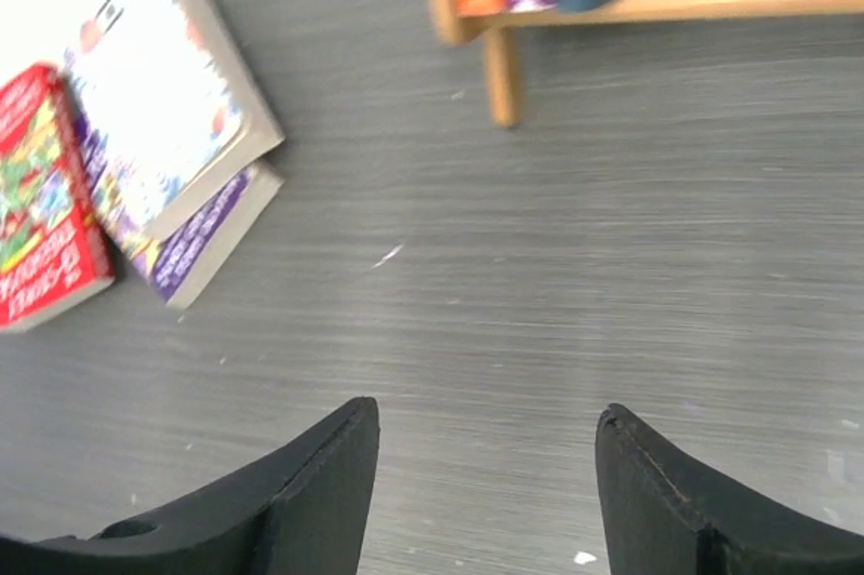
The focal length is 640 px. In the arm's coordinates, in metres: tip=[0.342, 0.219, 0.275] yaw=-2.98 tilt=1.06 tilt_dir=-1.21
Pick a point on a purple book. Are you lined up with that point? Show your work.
Purple book: pixel (523, 3)
Spot straight below the gripper: (633, 428)
Offset right in the picture ~ -0.028 m
Offset up in the picture ~ 0.203 m
Picture right, in the arm's axes = (cos(yaw), sin(yaw)) = (cos(-2.98), sin(-2.98)) = (-0.987, -0.161)
Picture up, in the arm's axes = (-sin(yaw), cos(yaw)) = (0.161, -0.987)
Move = offset right * picture right + offset up * picture up = -0.028 * (-0.987, -0.161) + 0.203 * (0.161, -0.987) = (0.060, -0.196) m
Target = tip + move = (0.342, 0.219) + (0.060, -0.196) = (0.402, 0.023) m
Distance to move = sqrt(0.060**2 + (-0.196)**2) = 0.205 m
Lined up (within 0.02 m)? 0.205 >= 0.02, so no
